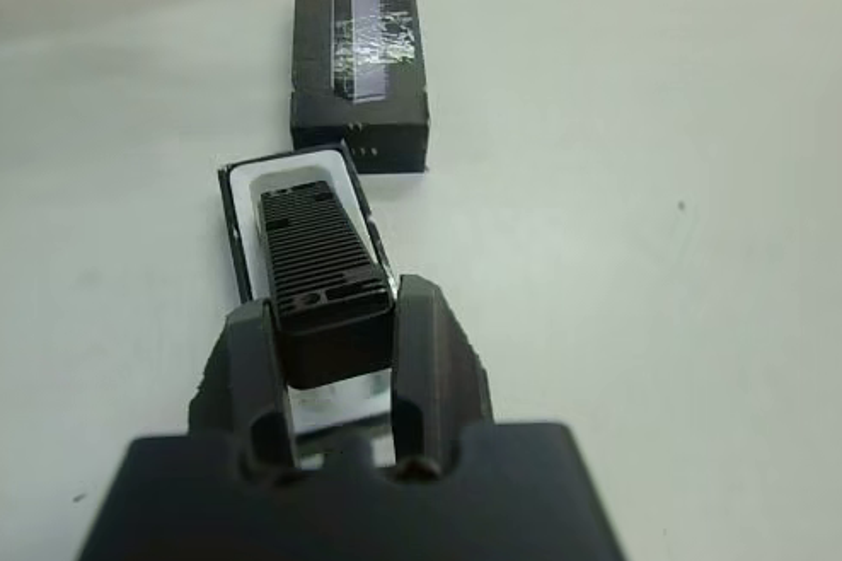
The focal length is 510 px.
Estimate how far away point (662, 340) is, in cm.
17.8
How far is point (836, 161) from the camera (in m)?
0.215
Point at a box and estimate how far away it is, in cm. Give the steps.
Pixel: (360, 67)
Opposite edges: (294, 63), (423, 63)
Size in pixels = 423 − 294 = 129 px
Physical size ≈ 5.3 cm
Distance from the camera = focal length × physical size / size in pixels = 510 × 5.3 / 129 = 21.0 cm
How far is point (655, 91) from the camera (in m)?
0.235
